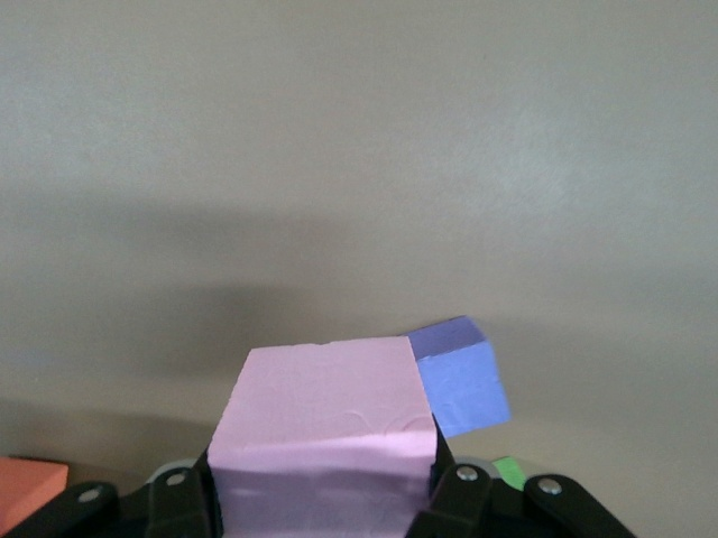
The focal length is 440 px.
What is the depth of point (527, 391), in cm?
34.5
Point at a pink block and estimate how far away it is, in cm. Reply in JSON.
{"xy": [324, 432], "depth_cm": 11.4}
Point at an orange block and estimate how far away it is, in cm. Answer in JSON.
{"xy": [28, 492], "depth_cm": 30.9}
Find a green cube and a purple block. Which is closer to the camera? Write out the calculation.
Green cube: at (512, 469), depth ≈ 34.4 cm
Purple block: at (462, 378), depth ≈ 28.2 cm
Compare the depths: 28.2 < 34.4
Closer to the camera: purple block
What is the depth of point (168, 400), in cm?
34.9
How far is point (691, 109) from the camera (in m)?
0.305
